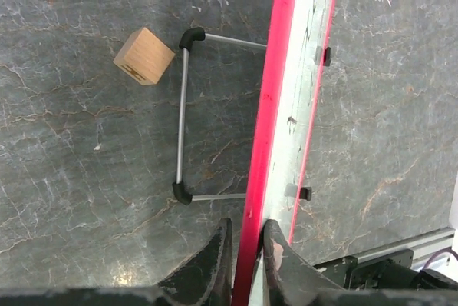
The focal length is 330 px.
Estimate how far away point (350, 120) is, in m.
0.458
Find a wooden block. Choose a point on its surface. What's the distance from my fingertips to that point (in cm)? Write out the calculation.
Where the fingertips would meet: pixel (247, 227), depth ≈ 14.9 cm
Wooden block: pixel (143, 58), depth ≈ 24.9 cm
Ahead = object depth - fingertip depth = 24.9 - 14.9 = 10.0 cm
Right of the fingertips ≈ -7.9 cm
Down from the fingertips ≈ -11.5 cm
Distance = sqrt(ahead^2 + right^2 + down^2) = sqrt(10.0^2 + (-7.9)^2 + (-11.5)^2) = 17.2 cm
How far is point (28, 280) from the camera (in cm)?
25.6
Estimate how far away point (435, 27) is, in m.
0.548
